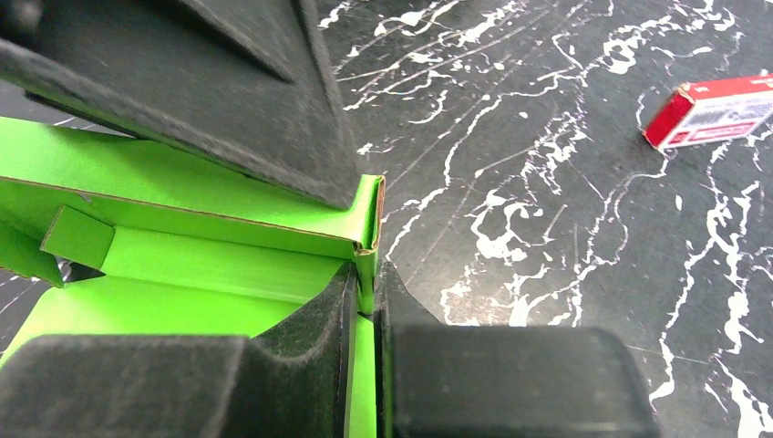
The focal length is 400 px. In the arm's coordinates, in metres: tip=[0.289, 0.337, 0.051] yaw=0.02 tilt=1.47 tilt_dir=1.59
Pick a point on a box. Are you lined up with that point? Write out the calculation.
Box: at (715, 109)
Where the gripper would land, going straight down: (366, 269)
Gap right in the image ≈ 0.196 m
Gap up in the image ≈ 0.108 m
Image right, in the arm's axes = (cos(yaw), sin(yaw)) = (cos(0.02), sin(0.02)) = (1.000, 0.020)
Image up, in the arm's axes = (-sin(yaw), cos(yaw)) = (-0.020, 1.000)
Move = gap right × image right + gap up × image up = 0.196 × (1.000, 0.020) + 0.108 × (-0.020, 1.000) = (0.194, 0.112) m
Target = tip + move = (0.289, 0.337) + (0.194, 0.112) = (0.483, 0.449) m
Distance to move = √(0.194² + 0.112²) = 0.224 m
Lined up (within 0.02 m)? 0.224 ≥ 0.02, so no
